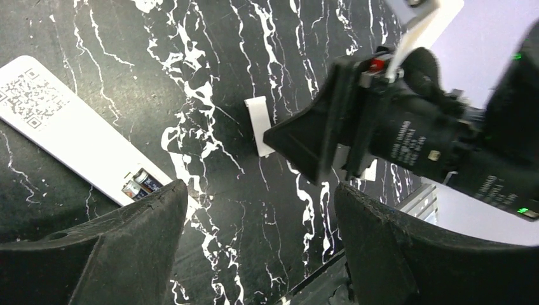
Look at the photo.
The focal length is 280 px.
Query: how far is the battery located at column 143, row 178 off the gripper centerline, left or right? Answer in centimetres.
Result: Centering the tool tip on the battery located at column 143, row 178 calls for a sideways translation of 8.5 centimetres left.
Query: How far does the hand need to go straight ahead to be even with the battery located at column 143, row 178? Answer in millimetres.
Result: To be level with the battery located at column 143, row 178, the gripper must still advance 31 millimetres.
